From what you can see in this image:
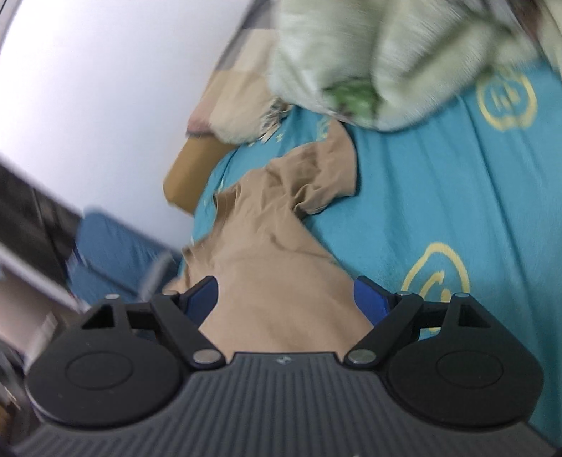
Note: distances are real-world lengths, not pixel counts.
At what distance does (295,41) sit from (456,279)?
0.293m

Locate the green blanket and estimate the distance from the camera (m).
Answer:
(370, 56), 0.214 m

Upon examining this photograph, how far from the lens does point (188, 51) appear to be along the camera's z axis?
0.855 meters

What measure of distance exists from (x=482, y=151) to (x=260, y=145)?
59.7cm

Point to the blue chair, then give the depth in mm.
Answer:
(116,253), 1261 mm

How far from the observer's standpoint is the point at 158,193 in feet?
3.872

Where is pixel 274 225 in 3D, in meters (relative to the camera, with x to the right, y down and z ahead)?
(-0.009, -0.004, 0.343)

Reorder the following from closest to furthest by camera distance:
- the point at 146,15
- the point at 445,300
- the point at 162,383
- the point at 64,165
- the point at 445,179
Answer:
the point at 162,383
the point at 445,300
the point at 445,179
the point at 146,15
the point at 64,165

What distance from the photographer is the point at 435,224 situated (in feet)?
0.614

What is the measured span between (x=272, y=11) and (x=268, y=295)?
0.879 meters

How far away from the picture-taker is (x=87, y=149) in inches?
39.29

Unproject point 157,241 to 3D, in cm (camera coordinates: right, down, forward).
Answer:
(-67.5, 7.6, 133.7)

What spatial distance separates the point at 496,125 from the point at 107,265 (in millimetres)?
1682

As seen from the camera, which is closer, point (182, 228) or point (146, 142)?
point (146, 142)

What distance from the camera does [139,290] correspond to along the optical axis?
1287 millimetres

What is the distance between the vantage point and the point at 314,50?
0.780 ft

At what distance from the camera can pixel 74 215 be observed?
1226mm

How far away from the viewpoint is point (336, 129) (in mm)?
361
